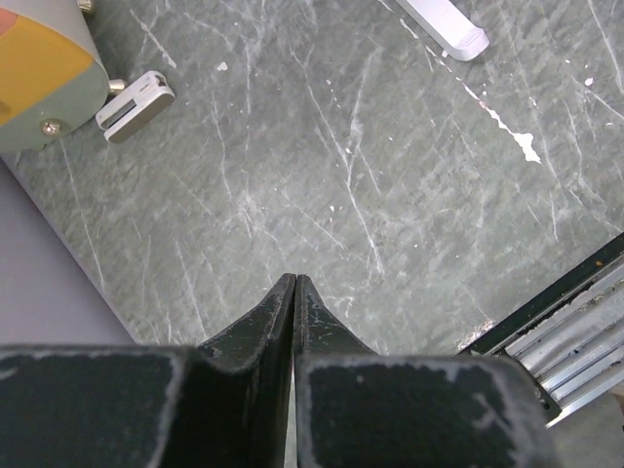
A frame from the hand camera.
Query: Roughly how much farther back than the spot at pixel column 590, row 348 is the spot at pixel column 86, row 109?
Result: 0.088 m.
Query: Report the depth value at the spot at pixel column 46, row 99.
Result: 0.419 m.
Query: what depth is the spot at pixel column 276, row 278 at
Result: 0.457 m.
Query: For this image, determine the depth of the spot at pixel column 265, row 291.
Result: 0.461 m.
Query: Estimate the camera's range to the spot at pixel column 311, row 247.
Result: 0.446 m.
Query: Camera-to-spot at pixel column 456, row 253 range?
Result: 0.409 m.
